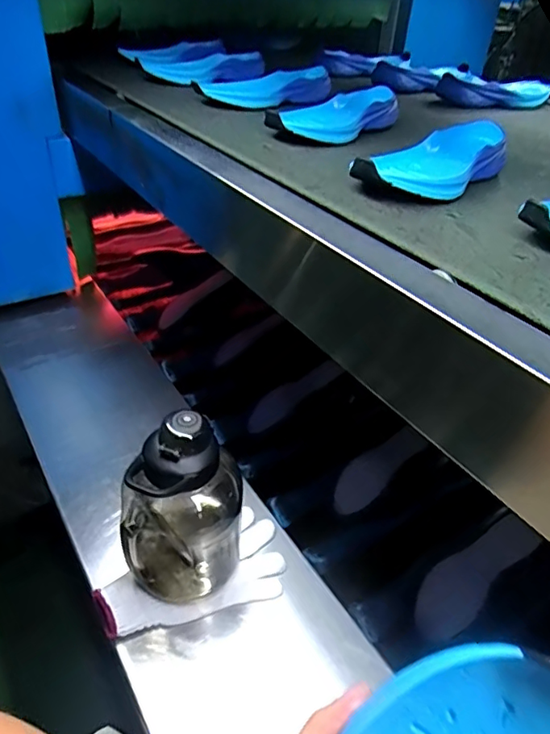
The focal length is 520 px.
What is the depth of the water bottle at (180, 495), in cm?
55.3
